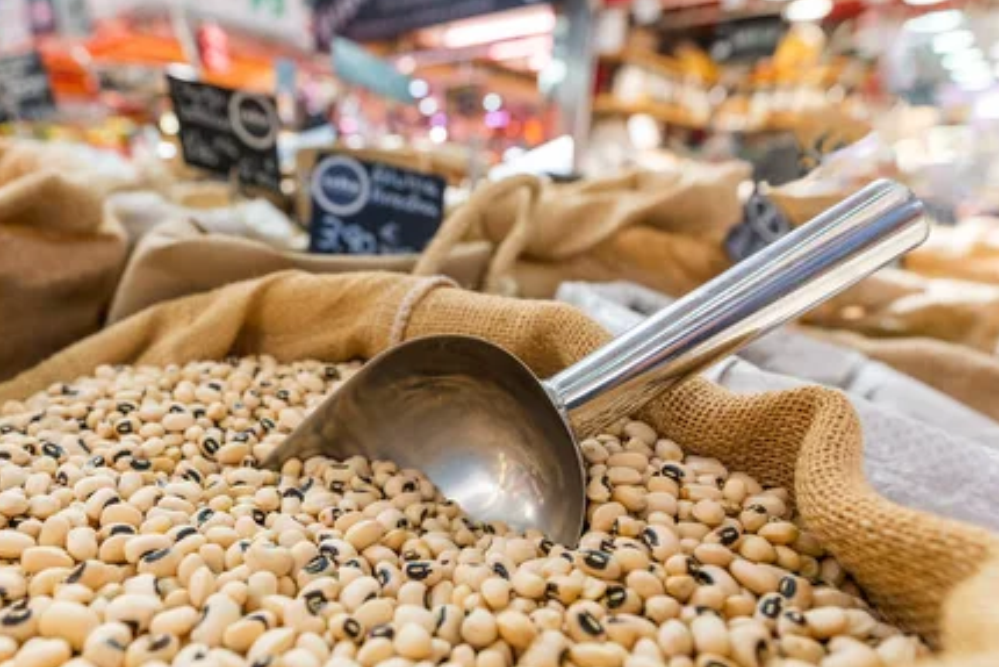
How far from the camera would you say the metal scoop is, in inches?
Relative to the camera, the metal scoop sits at a depth of 11.1 in.
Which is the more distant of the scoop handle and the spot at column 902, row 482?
Of the scoop handle and the spot at column 902, row 482, the one sitting further away is the spot at column 902, row 482.
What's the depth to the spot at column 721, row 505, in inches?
By my estimate, the spot at column 721, row 505 is 10.3 in from the camera.
